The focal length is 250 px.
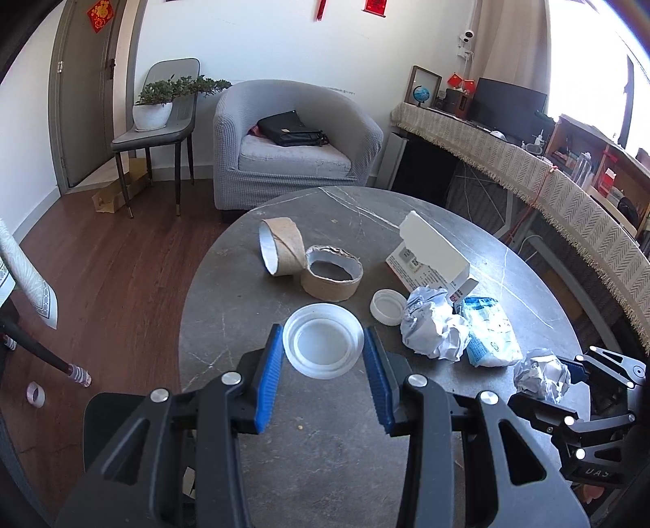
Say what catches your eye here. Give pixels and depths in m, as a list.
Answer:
- plastic lid (323,341): 0.124 m

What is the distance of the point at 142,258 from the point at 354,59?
157.0 cm

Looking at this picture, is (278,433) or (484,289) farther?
(484,289)

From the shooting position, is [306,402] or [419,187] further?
[419,187]

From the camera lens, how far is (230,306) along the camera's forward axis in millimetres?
170

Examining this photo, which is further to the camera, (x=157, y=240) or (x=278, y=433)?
(x=157, y=240)

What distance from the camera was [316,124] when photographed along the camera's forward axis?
117.1 centimetres

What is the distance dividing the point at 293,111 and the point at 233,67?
1.554 feet

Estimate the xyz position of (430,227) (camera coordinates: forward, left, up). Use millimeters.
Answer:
(191, -89, 35)

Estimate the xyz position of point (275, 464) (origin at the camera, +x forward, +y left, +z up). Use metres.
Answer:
(0.098, 0.025, -0.101)

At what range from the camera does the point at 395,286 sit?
0.221m

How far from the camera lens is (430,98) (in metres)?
1.300

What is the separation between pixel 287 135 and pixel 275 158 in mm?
205

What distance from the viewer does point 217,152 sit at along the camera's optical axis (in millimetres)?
816

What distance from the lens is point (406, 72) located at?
119.9 centimetres

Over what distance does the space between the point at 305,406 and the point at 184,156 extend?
164.8cm

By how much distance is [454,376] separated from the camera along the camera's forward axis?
0.513 feet

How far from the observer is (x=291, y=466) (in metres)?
0.100
